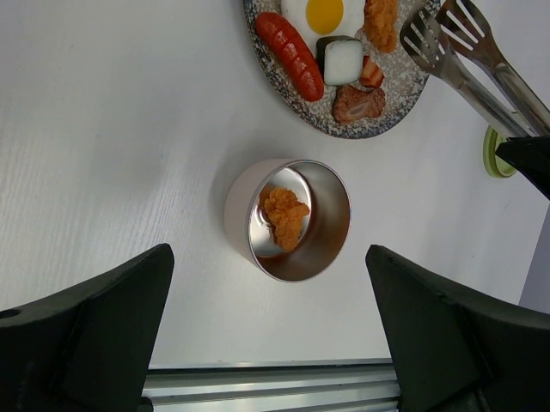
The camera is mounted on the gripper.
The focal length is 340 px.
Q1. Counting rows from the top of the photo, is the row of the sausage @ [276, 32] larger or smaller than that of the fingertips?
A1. Smaller.

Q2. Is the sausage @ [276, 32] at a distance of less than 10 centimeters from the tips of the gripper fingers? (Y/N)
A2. N.

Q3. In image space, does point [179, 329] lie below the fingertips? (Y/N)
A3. Y.

